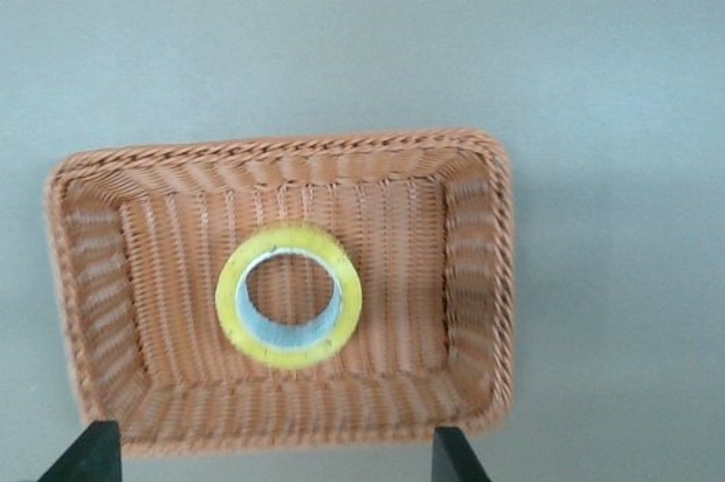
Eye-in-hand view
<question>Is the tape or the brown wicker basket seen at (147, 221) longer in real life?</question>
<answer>brown wicker basket</answer>
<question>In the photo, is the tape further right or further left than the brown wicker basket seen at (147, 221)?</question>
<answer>right</answer>
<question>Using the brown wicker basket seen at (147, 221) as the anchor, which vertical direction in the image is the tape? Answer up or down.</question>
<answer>down</answer>
